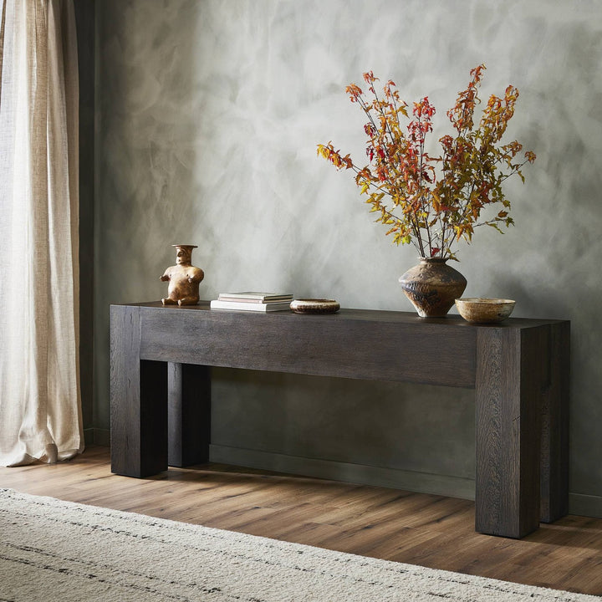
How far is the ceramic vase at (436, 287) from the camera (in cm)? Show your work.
Edges: (417, 312), (461, 273)
Real size ≈ 20.8 cm
Apparent size = sqrt((461 - 417)^2 + (312 - 273)^2) = 59 px
Focal length ≈ 870 px
Distance = focal length * real size / apparent size = 870 * 20.8 / 59 = 306.7 cm
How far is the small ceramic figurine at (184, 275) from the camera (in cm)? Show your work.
Edges: (182, 244), (182, 306)
Real size ≈ 25.9 cm
Apparent size = 306 - 244 = 62 px
Distance = focal length * real size / apparent size = 870 * 25.9 / 62 = 363.4 cm
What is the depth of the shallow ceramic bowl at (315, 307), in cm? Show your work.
Edges: (289, 306), (340, 306)
Real size ≈ 19.0 cm
Apparent size = 340 - 289 = 51 px
Distance = focal length * real size / apparent size = 870 * 19.0 / 51 = 324.1 cm
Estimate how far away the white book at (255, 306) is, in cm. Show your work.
Edges: (210, 305), (289, 307)
Real size ≈ 31.2 cm
Apparent size = sqrt((289 - 210)^2 + (307 - 305)^2) = 79 px
Distance = focal length * real size / apparent size = 870 * 31.2 / 79 = 343.6 cm
